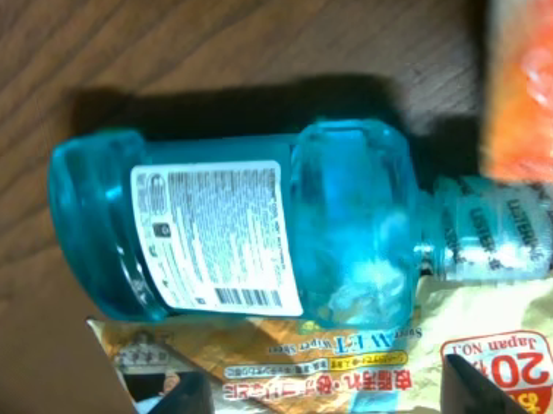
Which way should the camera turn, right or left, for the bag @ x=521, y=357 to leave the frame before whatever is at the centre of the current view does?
left

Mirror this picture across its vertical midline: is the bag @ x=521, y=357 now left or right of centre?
left

